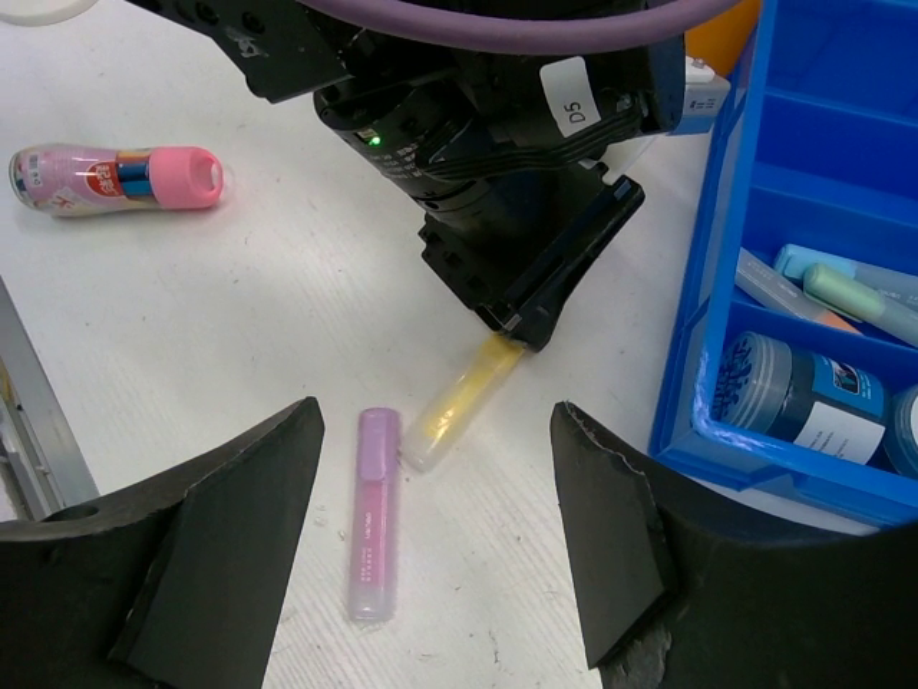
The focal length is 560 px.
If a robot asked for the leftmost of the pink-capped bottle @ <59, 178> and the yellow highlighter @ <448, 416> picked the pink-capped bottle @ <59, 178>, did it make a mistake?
no
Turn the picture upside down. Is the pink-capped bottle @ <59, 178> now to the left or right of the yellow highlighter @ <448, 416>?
right
